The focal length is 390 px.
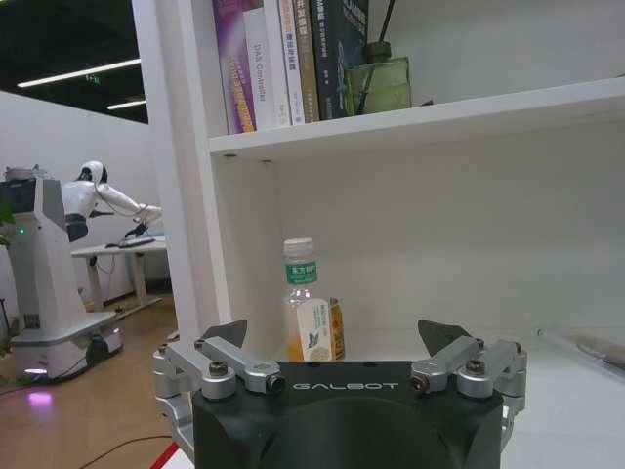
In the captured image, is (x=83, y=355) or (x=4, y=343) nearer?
(x=83, y=355)

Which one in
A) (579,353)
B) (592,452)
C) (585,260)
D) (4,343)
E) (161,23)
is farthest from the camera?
(4,343)

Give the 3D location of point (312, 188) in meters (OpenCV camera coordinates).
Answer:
(-0.001, -0.093, 0.708)

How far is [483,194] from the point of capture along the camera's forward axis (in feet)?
2.090

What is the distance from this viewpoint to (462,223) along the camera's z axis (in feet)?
2.138

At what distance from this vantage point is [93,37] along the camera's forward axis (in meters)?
5.501

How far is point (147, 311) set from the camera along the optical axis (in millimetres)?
3795

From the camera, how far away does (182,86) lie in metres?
0.754

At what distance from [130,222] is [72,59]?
338.5 cm

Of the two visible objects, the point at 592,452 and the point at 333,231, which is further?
the point at 333,231

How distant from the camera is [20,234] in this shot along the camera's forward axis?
7.612 feet

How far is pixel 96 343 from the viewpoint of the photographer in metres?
2.567

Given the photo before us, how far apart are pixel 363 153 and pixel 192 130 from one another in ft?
1.137

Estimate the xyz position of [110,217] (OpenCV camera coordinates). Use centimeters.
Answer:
(-215.4, -22.1, 405.6)

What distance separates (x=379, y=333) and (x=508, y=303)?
22.6cm

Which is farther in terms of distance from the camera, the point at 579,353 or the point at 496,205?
the point at 496,205

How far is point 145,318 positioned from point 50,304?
126.1cm

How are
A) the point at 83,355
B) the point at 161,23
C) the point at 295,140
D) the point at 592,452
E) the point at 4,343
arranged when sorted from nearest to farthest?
the point at 592,452 < the point at 295,140 < the point at 161,23 < the point at 83,355 < the point at 4,343

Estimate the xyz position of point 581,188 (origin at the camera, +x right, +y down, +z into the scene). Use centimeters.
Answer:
(42.3, -7.9, 60.0)

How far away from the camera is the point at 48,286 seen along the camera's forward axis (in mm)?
2353

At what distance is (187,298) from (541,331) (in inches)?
25.95

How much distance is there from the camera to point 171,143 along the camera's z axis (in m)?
0.768

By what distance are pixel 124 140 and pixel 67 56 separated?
2.496 metres
